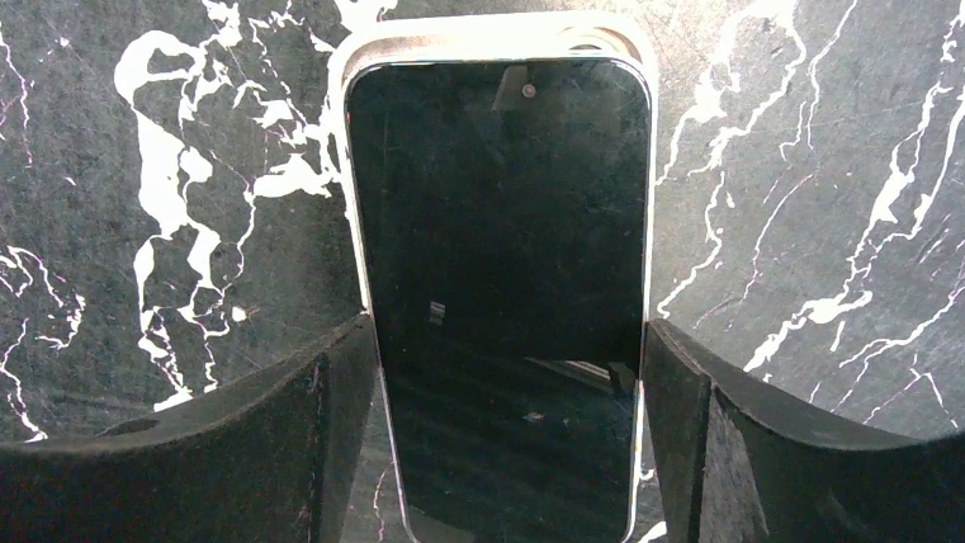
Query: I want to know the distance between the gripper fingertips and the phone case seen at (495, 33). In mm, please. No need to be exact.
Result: 74
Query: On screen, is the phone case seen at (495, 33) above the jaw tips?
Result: yes
